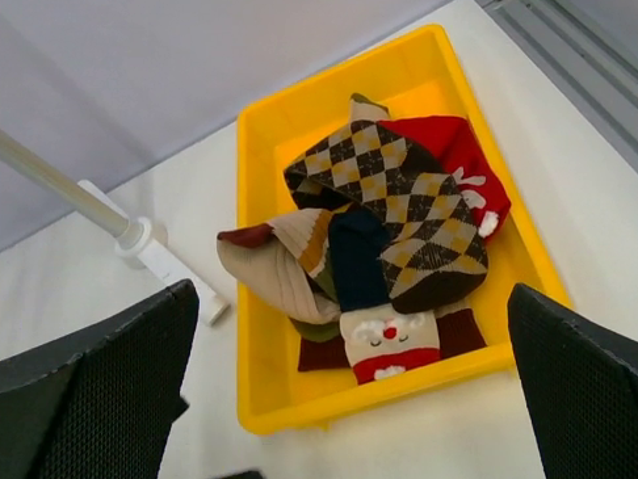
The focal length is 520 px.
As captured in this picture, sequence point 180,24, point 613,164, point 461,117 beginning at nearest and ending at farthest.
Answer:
point 613,164
point 461,117
point 180,24

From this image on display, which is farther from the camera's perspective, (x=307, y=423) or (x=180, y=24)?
(x=180, y=24)

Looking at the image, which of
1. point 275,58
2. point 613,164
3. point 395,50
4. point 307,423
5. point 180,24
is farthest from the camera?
point 275,58

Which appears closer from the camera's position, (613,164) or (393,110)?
(613,164)

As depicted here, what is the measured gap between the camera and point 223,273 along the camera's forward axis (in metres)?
0.554

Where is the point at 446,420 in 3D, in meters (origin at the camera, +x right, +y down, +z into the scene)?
(0.094, 0.132, 0.369)

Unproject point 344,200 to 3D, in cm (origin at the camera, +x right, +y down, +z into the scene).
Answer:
(2.7, -4.0, 52.4)

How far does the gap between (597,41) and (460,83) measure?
0.647 ft

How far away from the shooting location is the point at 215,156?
0.677m

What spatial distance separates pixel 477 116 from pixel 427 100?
0.443 ft

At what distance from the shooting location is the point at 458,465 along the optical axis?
0.350 m

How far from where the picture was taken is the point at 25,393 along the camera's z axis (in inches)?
3.09

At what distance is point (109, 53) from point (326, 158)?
339 millimetres

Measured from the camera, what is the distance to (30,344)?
0.635 m

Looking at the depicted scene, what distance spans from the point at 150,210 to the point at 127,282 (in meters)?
0.104

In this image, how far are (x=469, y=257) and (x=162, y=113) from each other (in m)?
0.496

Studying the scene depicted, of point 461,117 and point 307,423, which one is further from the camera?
point 461,117

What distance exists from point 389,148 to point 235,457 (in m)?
0.292

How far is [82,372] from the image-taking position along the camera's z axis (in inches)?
3.65

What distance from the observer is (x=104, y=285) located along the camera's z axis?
2.080 feet

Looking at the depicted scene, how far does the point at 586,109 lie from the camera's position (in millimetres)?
476

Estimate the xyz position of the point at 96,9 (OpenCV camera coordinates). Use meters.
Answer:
(-0.250, -0.259, 0.594)

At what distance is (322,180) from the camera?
1.516 ft
